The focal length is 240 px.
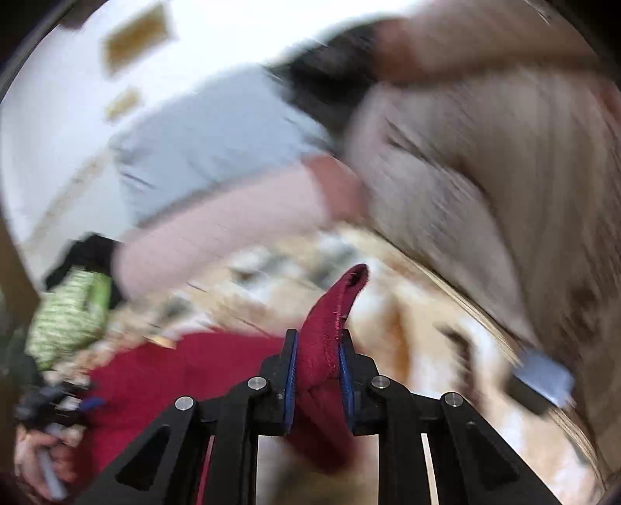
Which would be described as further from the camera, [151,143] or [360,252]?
[151,143]

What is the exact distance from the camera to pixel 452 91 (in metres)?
0.267

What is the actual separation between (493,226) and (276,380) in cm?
33.1

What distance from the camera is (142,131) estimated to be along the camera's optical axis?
0.523 m

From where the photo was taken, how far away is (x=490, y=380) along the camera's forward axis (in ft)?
0.617

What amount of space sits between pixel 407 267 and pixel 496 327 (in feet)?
0.624

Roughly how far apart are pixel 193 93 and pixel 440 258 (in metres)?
0.799

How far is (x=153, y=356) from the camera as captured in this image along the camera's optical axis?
1.243 feet

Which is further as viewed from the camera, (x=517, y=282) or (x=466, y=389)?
(x=517, y=282)

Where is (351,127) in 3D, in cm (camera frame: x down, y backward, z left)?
(-42.2, -59.2, -11.5)

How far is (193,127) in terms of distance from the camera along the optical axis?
0.541 meters

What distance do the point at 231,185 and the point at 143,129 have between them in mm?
398

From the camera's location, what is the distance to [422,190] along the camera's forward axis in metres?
0.380

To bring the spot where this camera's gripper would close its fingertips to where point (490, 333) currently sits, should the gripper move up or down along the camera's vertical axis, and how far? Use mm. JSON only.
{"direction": "down", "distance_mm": 38}

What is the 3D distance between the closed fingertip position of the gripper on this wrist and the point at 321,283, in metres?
0.295

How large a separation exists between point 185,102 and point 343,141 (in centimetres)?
51.4

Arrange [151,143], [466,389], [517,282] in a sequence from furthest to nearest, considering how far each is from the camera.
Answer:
1. [151,143]
2. [517,282]
3. [466,389]

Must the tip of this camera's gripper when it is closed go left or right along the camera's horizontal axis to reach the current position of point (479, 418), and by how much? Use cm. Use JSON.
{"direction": "right", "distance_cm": 5.1}

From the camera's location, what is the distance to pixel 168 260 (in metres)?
0.544

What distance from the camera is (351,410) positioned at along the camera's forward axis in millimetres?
68

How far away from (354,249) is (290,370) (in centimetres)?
42.1

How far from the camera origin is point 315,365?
10.3 centimetres

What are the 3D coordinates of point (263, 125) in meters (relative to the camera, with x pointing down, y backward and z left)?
(-0.416, -0.569, 0.136)

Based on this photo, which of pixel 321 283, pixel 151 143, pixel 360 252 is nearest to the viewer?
pixel 321 283

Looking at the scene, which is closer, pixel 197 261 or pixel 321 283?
pixel 321 283

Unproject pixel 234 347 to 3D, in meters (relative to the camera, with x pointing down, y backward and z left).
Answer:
(0.115, -0.350, 0.122)

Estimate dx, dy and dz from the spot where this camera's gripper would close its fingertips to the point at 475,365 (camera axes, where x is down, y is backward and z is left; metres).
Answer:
(0.066, -0.079, -0.182)
